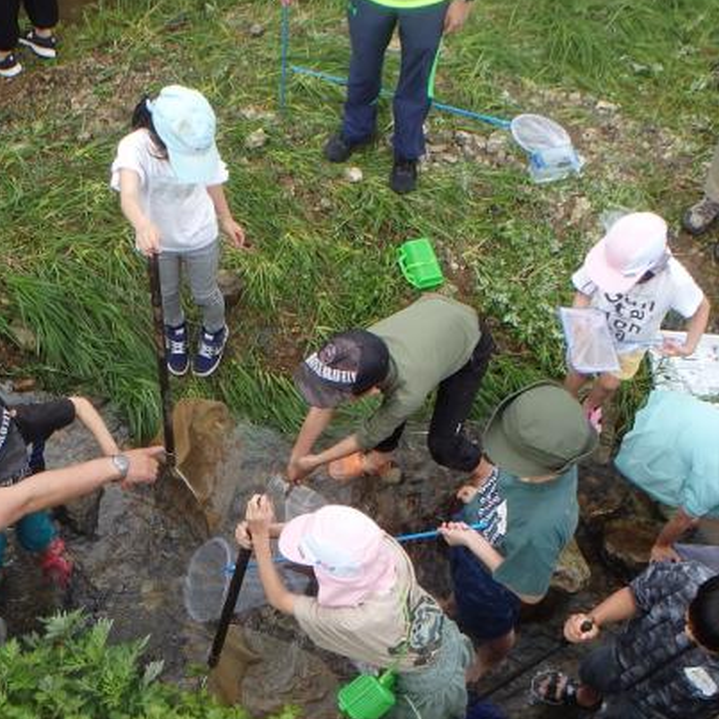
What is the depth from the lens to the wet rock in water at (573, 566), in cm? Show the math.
Edges: (571, 539), (571, 594)
True span parallel to the image plane ≈ 23.6 cm
Span in pixels = 594 - 539 = 55 px
Focal length ≈ 860 px
Depth = focal length × true span / span in pixels = 860 × 23.6 / 55 = 369.0 cm
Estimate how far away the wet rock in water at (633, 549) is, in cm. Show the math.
Edges: (628, 513), (628, 578)
True span parallel to the image plane ≈ 29.3 cm
Span in pixels = 578 - 513 = 65 px
Depth = focal length × true span / span in pixels = 860 × 29.3 / 65 = 387.7 cm
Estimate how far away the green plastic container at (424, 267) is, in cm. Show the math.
Edges: (409, 239), (429, 290)
True span parallel to the image plane ≈ 29.2 cm
Span in pixels = √((429 - 409)² + (290 - 239)²) = 55 px
Depth = focal length × true span / span in pixels = 860 × 29.2 / 55 = 456.6 cm
